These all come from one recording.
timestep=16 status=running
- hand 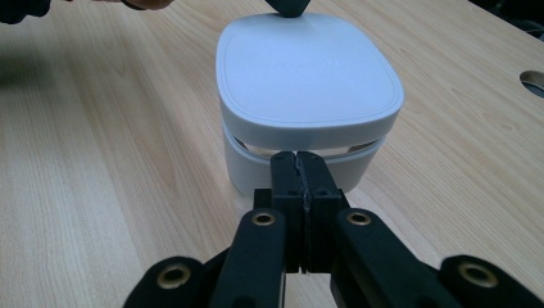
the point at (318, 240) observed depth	77mm.
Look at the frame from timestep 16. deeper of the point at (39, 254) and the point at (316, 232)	The point at (39, 254).
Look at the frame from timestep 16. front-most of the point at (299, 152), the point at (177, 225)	The point at (299, 152).
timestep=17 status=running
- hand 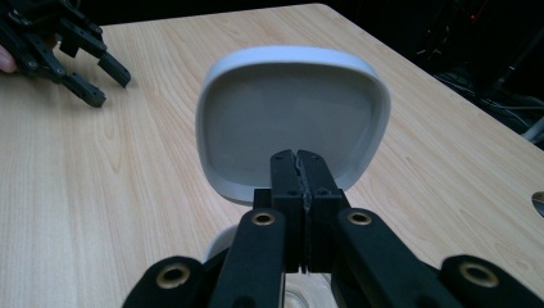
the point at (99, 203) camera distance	245mm.
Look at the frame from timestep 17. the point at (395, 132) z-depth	351mm.
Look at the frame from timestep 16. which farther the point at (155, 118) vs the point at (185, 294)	The point at (155, 118).
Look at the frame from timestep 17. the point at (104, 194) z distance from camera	251mm.
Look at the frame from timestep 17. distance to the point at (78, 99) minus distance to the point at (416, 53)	-1285mm.
